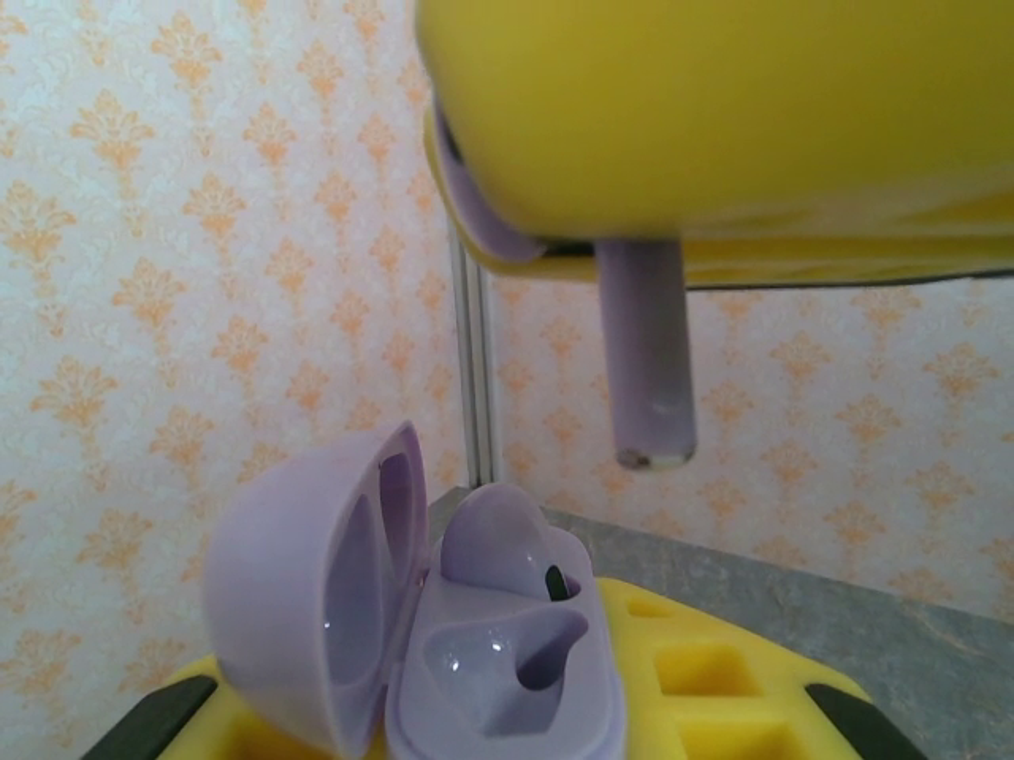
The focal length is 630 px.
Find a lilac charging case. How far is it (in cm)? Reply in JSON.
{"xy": [350, 653], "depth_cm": 5.6}
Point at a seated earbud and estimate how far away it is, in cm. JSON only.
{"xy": [495, 547], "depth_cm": 7.0}
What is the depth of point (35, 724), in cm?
46.0
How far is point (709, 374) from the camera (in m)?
0.720
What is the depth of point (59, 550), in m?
0.460
